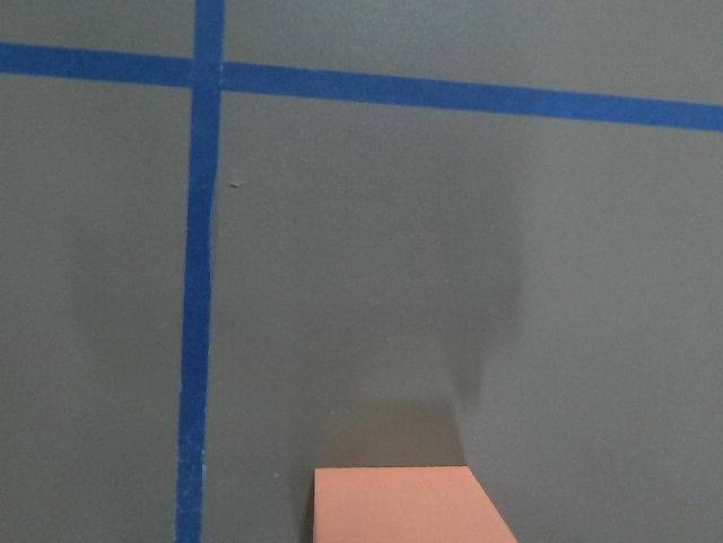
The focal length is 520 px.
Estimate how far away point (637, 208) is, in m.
0.20
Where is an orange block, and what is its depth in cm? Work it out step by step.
Position in the image: (363, 503)
Edges: (314, 504), (493, 504)
Size in the image = 493 − 314 = 179 px
Physical size ≈ 6.2 cm
Depth = focal length × physical size ÷ size in the image = 520 × 6.2 ÷ 179 = 18.0 cm
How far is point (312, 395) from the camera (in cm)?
20.1
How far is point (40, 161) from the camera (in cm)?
18.3
